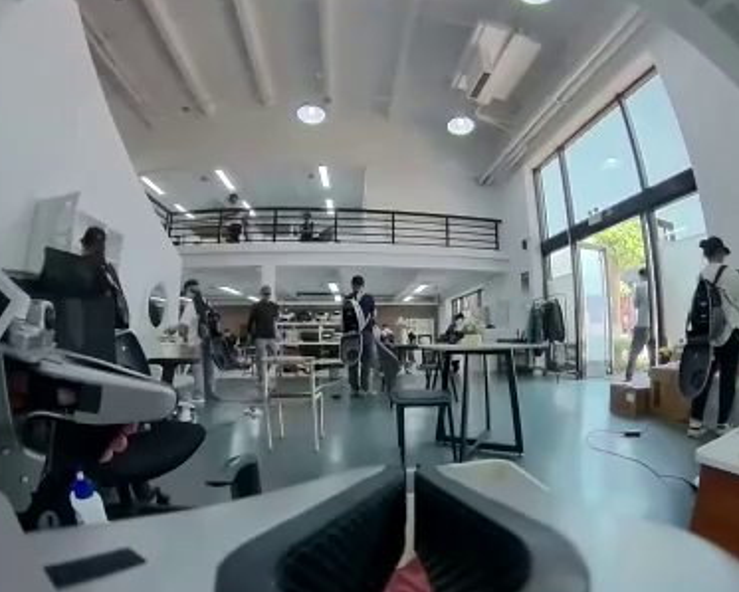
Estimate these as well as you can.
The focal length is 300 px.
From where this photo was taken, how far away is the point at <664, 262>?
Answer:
About 266.6 cm from the camera.
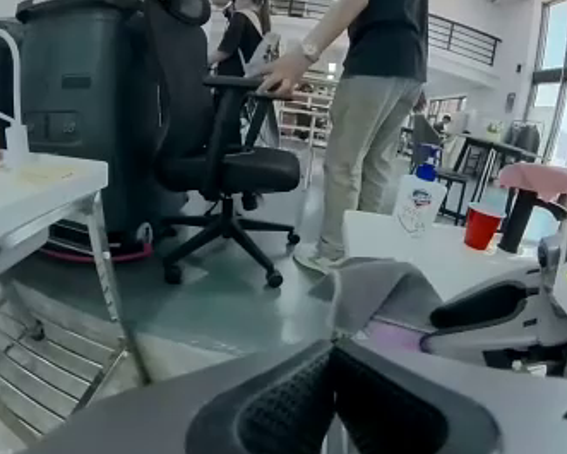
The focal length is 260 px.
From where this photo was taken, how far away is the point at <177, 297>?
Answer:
About 92.2 cm from the camera.
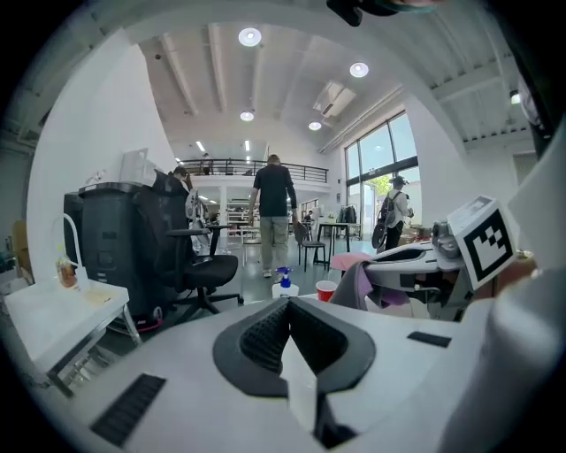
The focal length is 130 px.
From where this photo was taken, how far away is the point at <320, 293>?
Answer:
About 42.7 cm from the camera.
